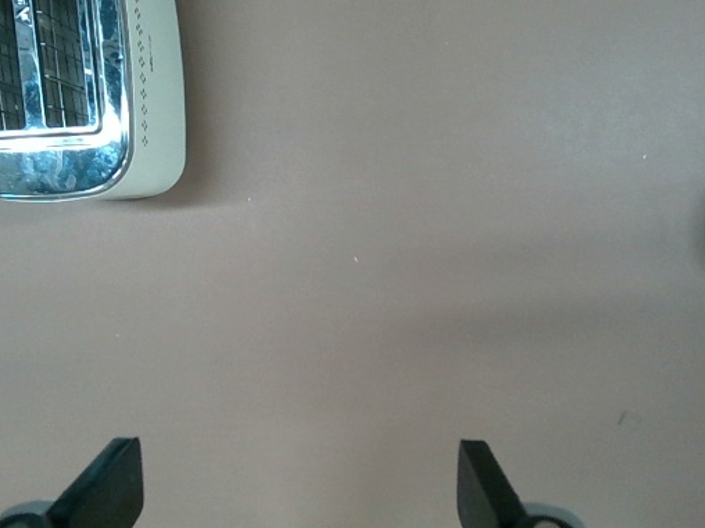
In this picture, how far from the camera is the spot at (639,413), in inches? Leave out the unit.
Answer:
24.6
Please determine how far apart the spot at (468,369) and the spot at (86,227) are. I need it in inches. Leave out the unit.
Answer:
18.2
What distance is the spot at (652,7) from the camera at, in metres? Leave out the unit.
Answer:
0.582
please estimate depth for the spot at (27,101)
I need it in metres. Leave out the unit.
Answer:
0.413
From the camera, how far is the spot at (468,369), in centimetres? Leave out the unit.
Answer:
61.8
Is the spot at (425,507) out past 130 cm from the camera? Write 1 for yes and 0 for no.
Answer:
0
